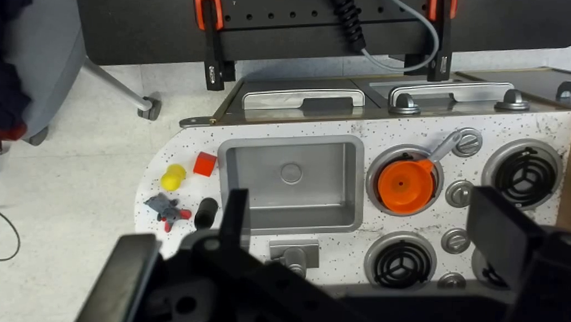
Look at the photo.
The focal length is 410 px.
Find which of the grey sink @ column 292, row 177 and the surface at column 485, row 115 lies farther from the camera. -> The grey sink @ column 292, row 177 sits farther back.
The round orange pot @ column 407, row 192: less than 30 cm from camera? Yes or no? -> no
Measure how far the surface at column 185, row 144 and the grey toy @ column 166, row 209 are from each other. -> 12.7 cm or so.
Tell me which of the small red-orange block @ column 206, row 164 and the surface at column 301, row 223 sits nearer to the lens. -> Going with the small red-orange block @ column 206, row 164.
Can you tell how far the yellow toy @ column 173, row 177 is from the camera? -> I'd say 70.6 cm.
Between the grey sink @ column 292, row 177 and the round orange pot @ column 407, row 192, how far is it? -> That's roughly 22.1 cm.
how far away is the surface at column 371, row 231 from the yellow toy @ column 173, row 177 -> Somewhere around 36.8 cm.
